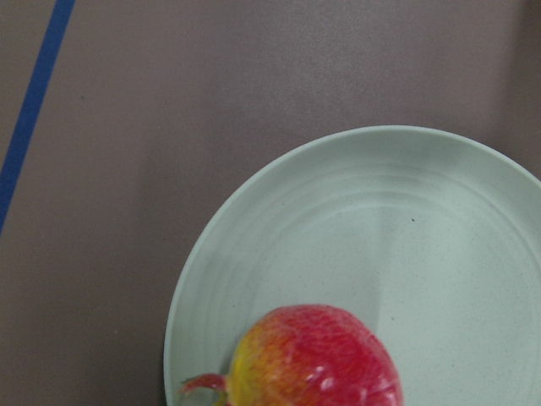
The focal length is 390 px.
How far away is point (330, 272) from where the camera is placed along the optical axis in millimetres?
215

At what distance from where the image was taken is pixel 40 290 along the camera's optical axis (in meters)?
0.212

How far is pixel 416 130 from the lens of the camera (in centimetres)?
20.2

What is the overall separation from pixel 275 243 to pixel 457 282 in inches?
4.17

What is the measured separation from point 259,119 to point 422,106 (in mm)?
95

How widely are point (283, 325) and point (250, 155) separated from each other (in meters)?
0.098

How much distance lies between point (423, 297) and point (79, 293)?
19.0cm

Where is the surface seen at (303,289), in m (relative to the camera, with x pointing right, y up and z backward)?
(0.018, -0.048, -0.214)

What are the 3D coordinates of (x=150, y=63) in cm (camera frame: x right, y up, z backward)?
(-6.8, 7.8, -22.0)

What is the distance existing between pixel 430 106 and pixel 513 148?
56 mm

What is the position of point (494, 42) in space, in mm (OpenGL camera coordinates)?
(134, 95, -232)

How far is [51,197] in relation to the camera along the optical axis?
214 mm

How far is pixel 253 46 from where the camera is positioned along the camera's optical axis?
0.733 feet

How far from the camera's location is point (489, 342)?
8.61 inches

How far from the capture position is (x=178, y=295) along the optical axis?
0.189 metres

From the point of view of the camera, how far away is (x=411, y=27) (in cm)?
22.9

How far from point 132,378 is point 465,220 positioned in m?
0.205

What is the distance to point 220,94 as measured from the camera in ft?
0.726
